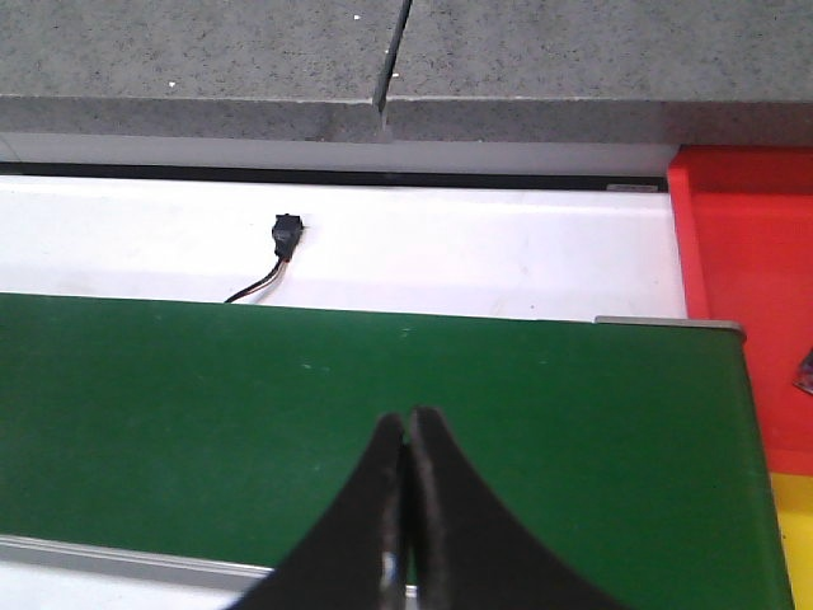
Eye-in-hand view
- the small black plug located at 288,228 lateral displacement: 3.8 in left.
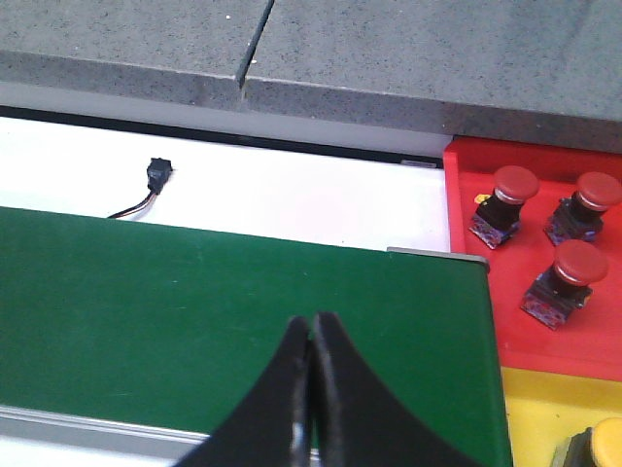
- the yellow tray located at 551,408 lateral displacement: 7.1 in right.
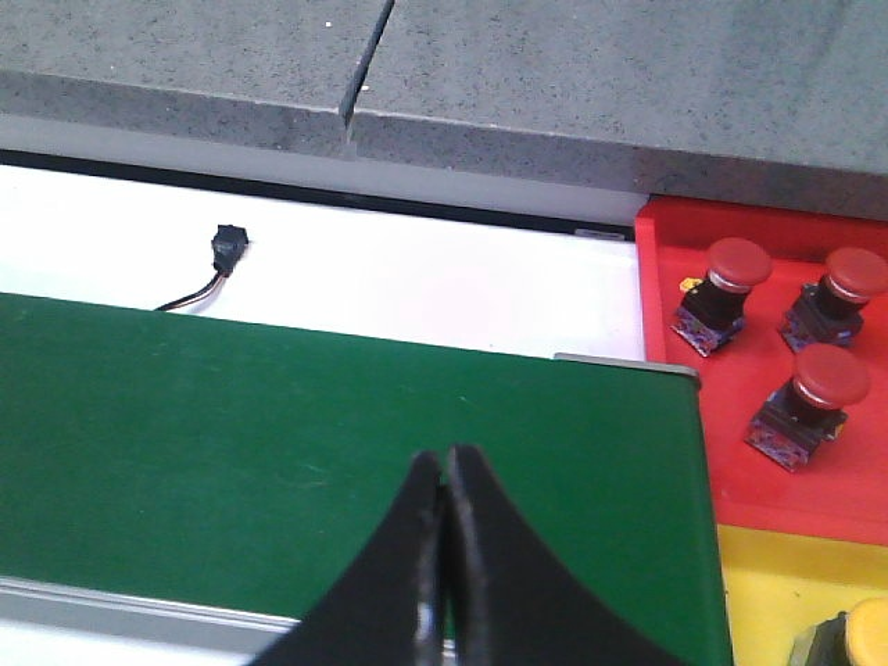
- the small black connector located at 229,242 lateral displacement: 6.2 in left.
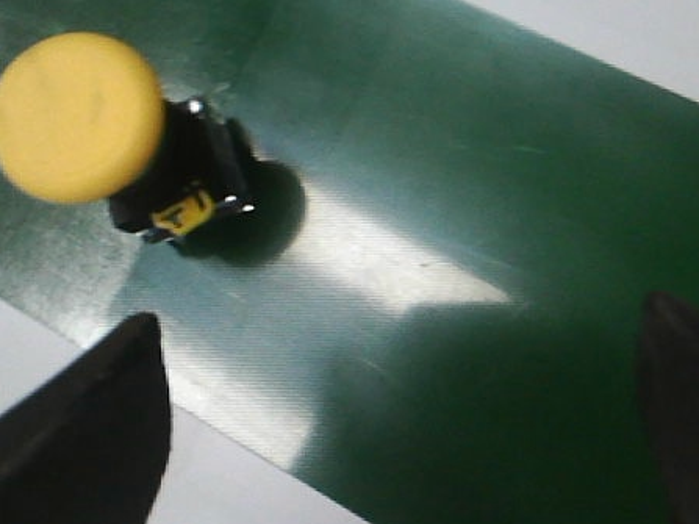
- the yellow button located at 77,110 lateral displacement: 2.6 in left.
